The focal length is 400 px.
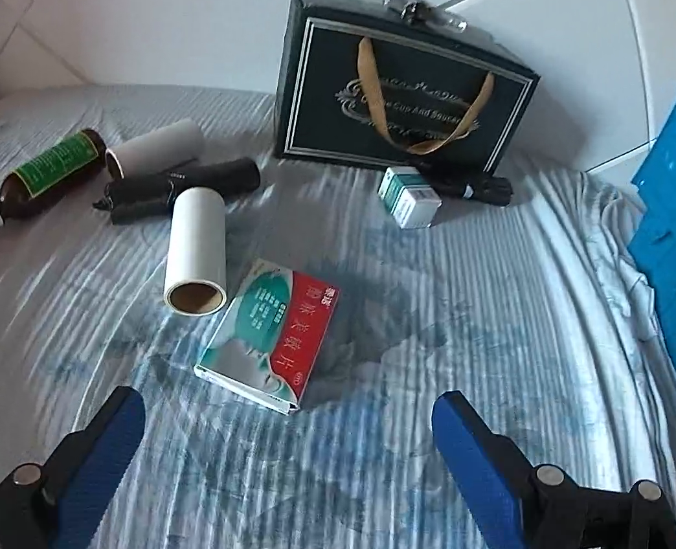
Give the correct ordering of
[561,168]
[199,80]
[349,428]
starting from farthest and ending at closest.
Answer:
[561,168] > [199,80] > [349,428]

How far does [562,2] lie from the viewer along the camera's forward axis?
42.2 centimetres

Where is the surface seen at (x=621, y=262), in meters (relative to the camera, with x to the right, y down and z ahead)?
(0.377, -0.018, 0.429)

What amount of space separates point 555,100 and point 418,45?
1.200ft

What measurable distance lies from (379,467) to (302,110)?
33.4 cm

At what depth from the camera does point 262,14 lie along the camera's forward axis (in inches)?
17.67

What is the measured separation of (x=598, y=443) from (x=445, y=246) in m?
0.24

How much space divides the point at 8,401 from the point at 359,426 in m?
0.24

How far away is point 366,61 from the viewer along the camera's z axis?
333 millimetres

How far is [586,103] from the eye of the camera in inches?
21.68

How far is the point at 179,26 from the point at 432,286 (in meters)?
0.47

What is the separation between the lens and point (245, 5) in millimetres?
436

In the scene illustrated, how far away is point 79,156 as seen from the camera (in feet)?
1.01

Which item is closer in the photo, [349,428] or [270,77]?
[349,428]

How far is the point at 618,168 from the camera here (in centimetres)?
63.5

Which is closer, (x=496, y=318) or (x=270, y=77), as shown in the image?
(x=496, y=318)

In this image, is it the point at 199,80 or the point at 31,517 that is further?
the point at 199,80

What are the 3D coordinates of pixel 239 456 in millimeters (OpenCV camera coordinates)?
(-58, 111, 219)

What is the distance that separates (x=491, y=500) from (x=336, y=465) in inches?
6.79

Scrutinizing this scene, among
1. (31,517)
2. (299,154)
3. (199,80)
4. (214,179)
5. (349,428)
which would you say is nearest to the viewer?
(31,517)

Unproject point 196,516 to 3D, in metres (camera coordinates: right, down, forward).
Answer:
(-0.077, 0.140, 0.188)

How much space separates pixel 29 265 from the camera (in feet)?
0.85

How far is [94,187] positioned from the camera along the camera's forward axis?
333 millimetres
